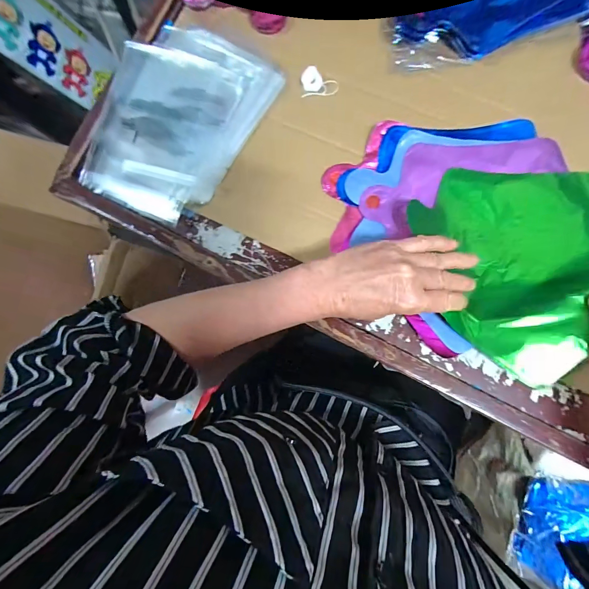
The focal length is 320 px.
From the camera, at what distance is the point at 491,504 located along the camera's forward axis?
0.786 meters

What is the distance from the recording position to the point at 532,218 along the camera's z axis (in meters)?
0.350

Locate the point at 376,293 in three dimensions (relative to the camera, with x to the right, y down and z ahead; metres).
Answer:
(0.071, -0.001, 0.284)

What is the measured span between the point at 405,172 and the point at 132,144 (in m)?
0.327

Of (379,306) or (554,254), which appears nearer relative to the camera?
(379,306)

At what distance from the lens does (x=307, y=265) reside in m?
0.309

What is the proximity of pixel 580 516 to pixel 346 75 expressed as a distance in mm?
1000

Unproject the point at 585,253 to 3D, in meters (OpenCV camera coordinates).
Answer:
(0.300, -0.042, 0.335)

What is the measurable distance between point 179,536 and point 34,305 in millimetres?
798

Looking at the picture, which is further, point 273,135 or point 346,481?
point 273,135

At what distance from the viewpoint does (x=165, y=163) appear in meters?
0.388

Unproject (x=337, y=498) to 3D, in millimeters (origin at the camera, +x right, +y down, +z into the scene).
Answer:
(27, 129, 205)

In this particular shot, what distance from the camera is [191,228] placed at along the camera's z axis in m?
0.390

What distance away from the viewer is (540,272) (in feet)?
1.123

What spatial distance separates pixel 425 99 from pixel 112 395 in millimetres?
434

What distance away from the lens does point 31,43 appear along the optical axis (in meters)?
0.784

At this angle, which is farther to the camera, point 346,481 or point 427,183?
point 427,183

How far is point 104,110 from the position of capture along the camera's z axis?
399 mm

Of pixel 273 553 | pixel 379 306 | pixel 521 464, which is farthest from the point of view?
pixel 521 464

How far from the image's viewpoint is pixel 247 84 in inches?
15.24

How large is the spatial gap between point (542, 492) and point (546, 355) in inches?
25.55

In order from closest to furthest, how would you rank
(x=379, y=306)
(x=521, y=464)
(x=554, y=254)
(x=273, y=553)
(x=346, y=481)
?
(x=273, y=553) → (x=346, y=481) → (x=379, y=306) → (x=554, y=254) → (x=521, y=464)

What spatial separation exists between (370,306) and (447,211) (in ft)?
0.512
